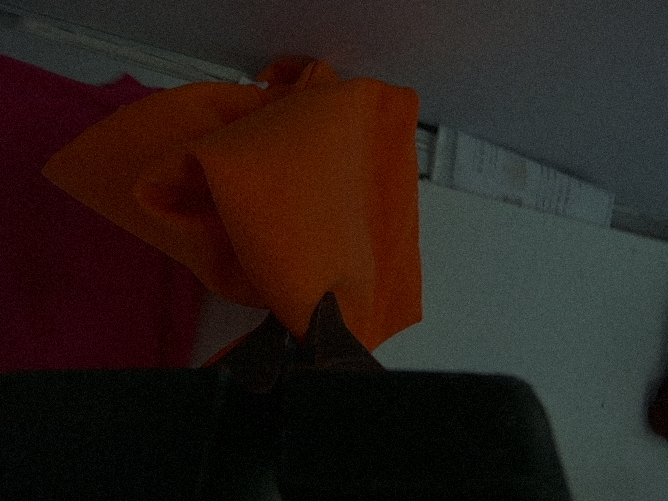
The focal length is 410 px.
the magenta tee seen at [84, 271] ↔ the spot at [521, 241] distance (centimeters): 39
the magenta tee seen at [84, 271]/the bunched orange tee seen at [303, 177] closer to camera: bunched orange tee
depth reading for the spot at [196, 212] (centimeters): 13
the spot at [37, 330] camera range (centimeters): 20
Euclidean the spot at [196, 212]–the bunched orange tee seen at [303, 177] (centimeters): 3
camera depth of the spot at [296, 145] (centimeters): 13
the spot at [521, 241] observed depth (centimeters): 42
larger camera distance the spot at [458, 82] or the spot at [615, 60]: spot at [458, 82]
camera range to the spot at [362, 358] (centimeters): 8
